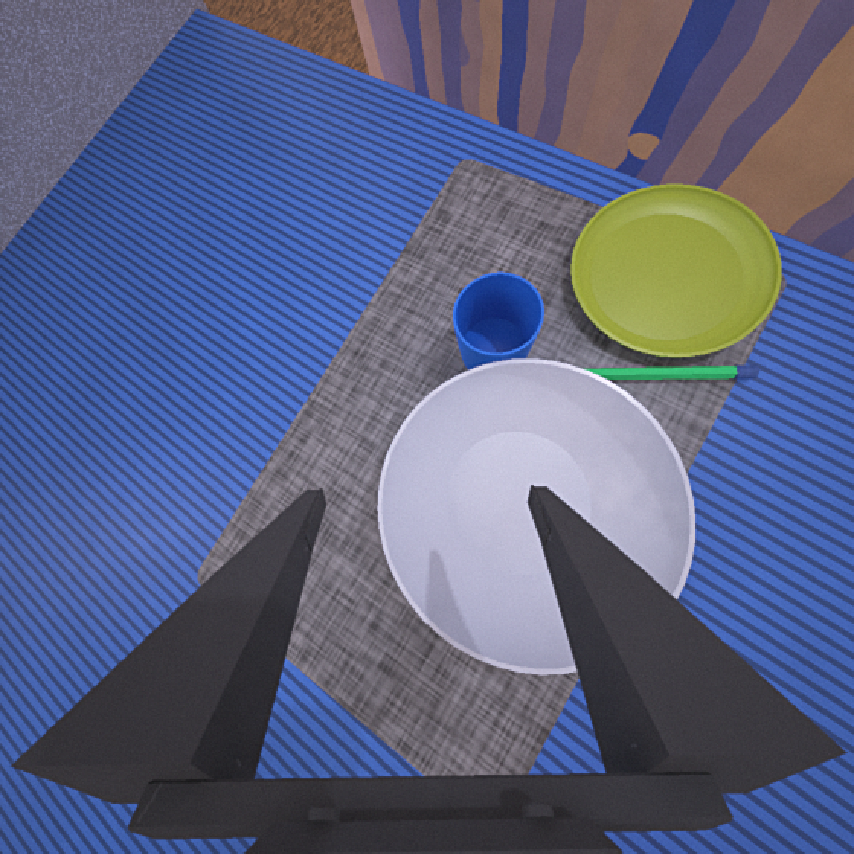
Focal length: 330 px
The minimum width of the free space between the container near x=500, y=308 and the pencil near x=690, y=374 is 1.6 cm.
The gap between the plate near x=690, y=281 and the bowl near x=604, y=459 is 5.3 cm.
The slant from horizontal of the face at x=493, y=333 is 0°.
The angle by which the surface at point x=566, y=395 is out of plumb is 38°.
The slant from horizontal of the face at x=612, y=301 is 0°.
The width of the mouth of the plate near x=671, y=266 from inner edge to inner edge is 12.9 cm.
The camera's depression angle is 77°.
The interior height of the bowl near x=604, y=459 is 4.3 cm.
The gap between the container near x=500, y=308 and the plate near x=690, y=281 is 4.1 cm.
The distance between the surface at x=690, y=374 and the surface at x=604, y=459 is 8.3 cm.
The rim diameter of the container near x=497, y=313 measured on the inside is 5.1 cm.
